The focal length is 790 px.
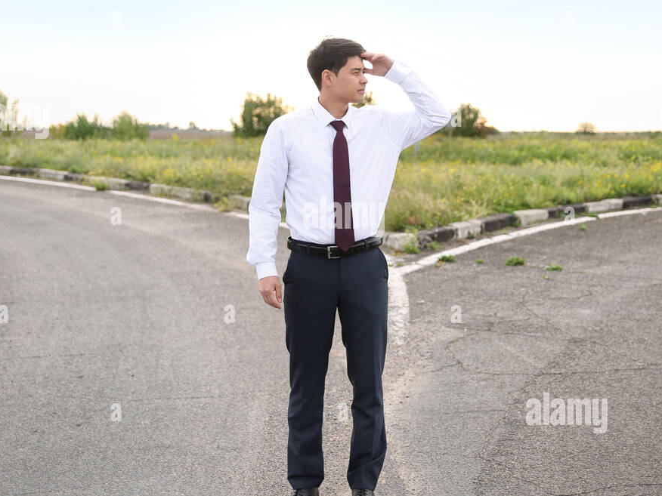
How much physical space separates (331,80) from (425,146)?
36759 millimetres

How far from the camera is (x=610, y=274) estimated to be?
30.1 feet

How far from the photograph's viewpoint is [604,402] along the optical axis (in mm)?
5231

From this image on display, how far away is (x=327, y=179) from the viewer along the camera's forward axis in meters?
3.72

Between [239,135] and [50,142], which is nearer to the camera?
[50,142]

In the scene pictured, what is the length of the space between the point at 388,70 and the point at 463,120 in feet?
171

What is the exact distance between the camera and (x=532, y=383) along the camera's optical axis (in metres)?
5.59

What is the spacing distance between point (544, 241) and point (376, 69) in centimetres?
799

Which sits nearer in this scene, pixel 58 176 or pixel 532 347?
pixel 532 347

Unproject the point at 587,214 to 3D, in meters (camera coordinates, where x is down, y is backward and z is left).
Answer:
(-0.60, -14.14, -4.60)

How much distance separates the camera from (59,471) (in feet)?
14.1

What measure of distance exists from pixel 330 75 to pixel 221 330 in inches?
149

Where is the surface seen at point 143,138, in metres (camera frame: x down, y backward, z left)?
(-5.51, -40.09, 9.44)

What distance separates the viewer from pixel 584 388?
17.9 feet

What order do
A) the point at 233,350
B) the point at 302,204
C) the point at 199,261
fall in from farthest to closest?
1. the point at 199,261
2. the point at 233,350
3. the point at 302,204

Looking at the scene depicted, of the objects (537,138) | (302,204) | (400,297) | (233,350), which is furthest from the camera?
(537,138)

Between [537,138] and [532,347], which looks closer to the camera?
[532,347]

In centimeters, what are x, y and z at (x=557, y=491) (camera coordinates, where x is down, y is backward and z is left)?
(123, -398, -114)

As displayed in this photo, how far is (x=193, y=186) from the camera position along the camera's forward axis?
53.3 ft

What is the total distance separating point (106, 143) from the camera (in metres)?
27.7

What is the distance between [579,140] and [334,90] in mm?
57411

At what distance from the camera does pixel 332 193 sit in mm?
3722

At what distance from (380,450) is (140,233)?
8.76m
